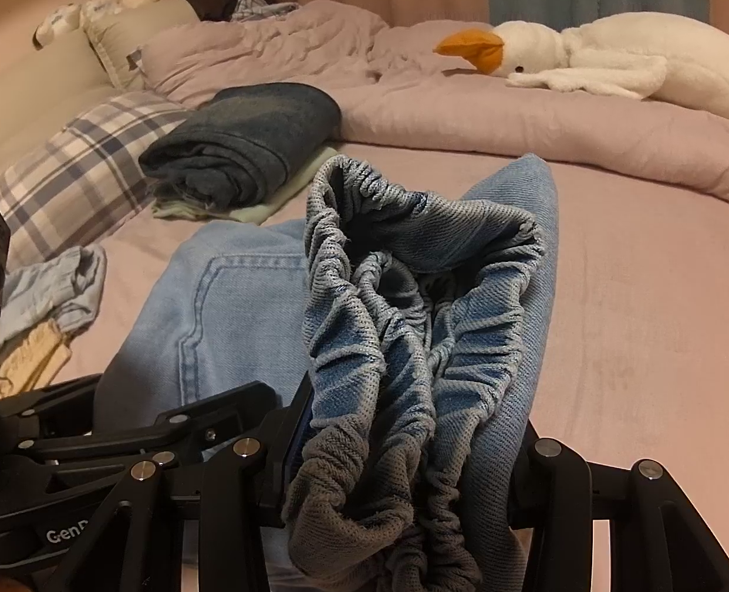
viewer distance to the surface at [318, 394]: 9 cm
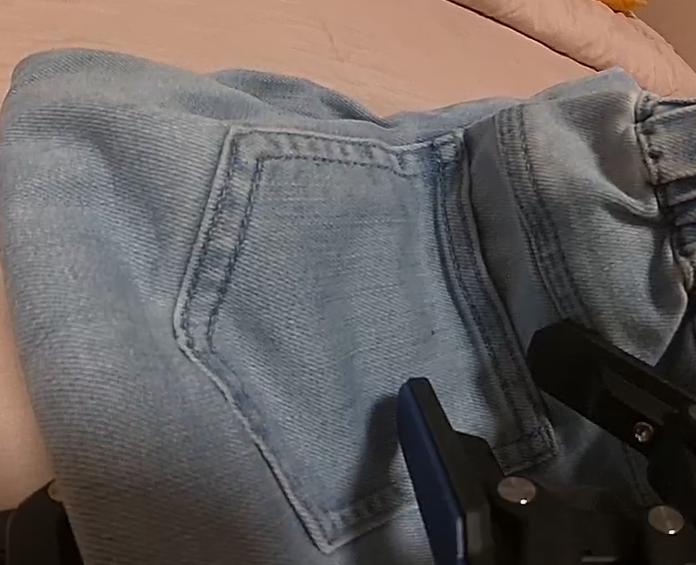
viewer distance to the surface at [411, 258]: 15 cm
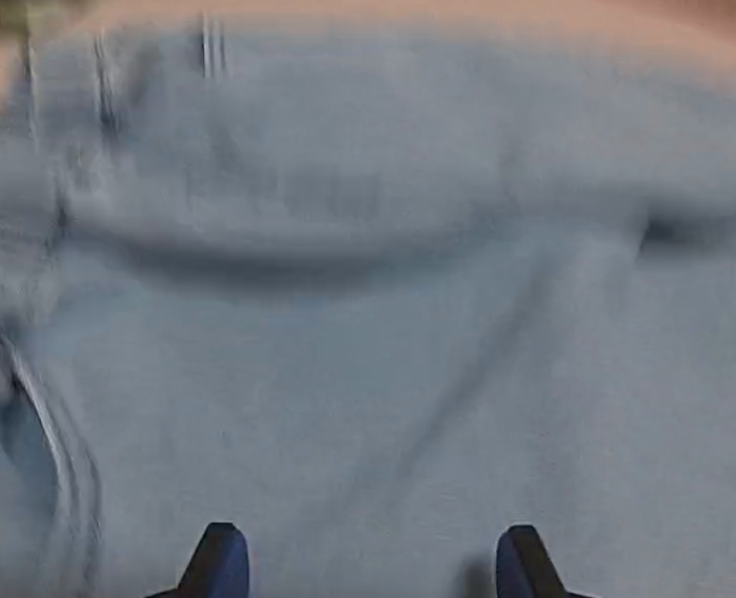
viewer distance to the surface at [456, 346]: 16 cm
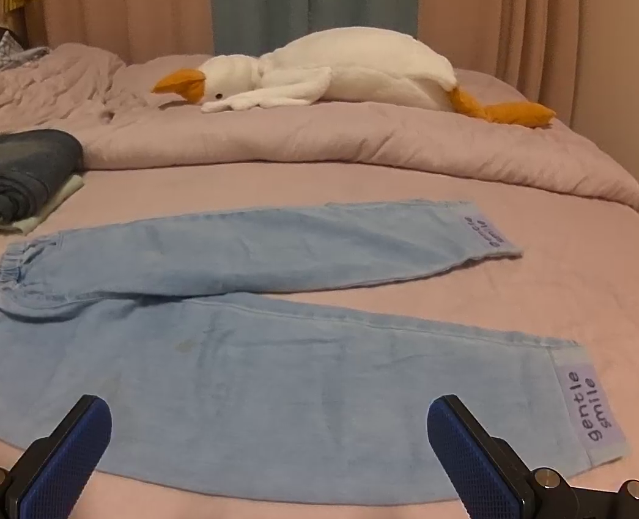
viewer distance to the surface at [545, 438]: 23 cm
